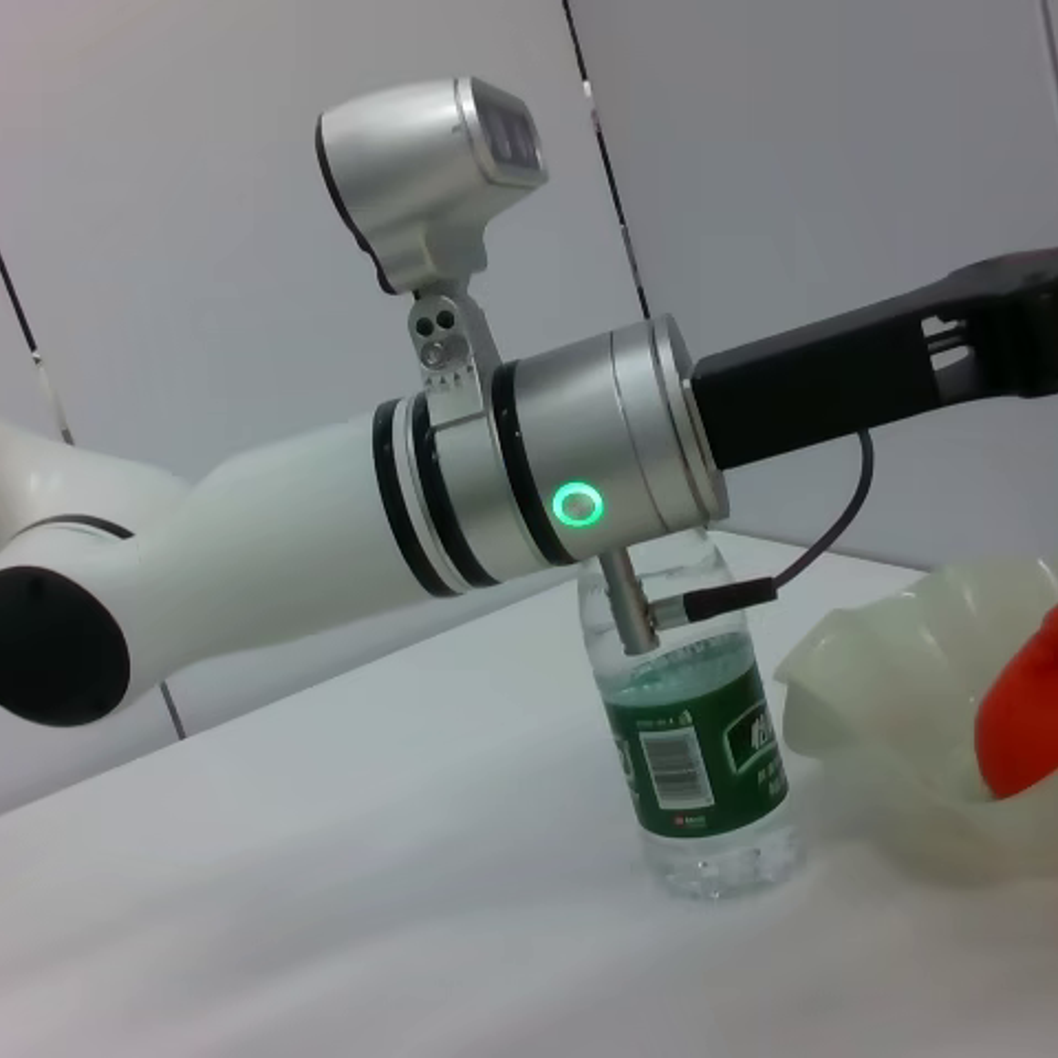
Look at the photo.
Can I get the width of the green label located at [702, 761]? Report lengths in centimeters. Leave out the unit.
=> 5.6
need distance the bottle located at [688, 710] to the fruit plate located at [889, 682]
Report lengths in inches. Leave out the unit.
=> 5.1
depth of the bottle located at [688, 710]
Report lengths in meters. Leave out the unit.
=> 0.475
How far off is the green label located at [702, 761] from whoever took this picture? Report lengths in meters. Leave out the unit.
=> 0.479
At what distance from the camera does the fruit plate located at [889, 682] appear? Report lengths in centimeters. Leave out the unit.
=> 56.1
